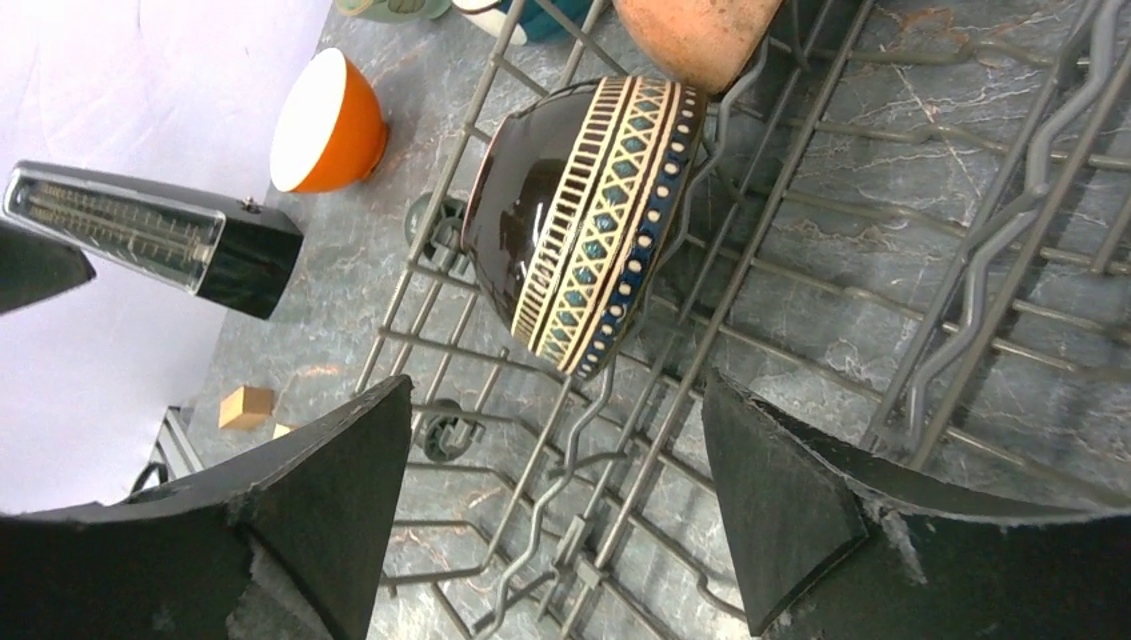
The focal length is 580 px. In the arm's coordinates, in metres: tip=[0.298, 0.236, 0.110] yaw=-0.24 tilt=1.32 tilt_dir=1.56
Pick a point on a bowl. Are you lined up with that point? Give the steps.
Bowl: at (583, 176)
Spot straight below the gripper: (728, 432)
Error right in the picture: about 0.010 m (as if seen from straight overhead; perspective puts the point's pixel left of the landing spot)
Error up in the picture: about 0.059 m
Picture right, in the arm's axes = (cos(yaw), sin(yaw)) = (cos(-0.24), sin(-0.24)) = (0.971, -0.238)
Picture up, in the arm's axes = (-sin(yaw), cos(yaw)) = (0.238, 0.971)
Move = error right * picture right + error up * picture up = 0.010 * (0.971, -0.238) + 0.059 * (0.238, 0.971) = (0.024, 0.055) m
New position = tip + move = (0.298, 0.236) + (0.024, 0.055) = (0.322, 0.291) m
Distance to move = sqrt(0.024^2 + 0.055^2) = 0.060 m
Lined up (within 0.02 m)? 0.060 >= 0.02, so no
